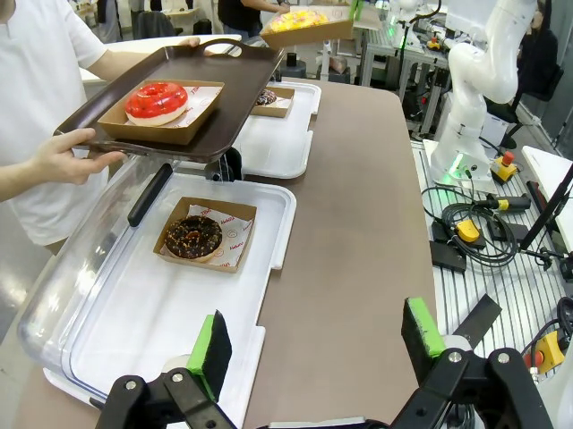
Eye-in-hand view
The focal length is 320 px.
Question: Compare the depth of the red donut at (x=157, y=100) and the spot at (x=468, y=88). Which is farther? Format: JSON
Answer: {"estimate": "spot at (x=468, y=88)"}

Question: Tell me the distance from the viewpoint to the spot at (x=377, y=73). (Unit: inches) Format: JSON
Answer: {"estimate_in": 110.6}

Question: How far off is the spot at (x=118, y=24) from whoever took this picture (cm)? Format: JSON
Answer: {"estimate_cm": 308.8}

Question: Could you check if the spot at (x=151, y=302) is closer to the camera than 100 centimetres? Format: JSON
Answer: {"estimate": true}

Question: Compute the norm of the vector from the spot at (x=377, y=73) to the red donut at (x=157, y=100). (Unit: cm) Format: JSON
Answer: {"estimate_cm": 291.0}

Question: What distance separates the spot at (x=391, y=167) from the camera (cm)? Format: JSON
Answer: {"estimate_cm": 70.2}

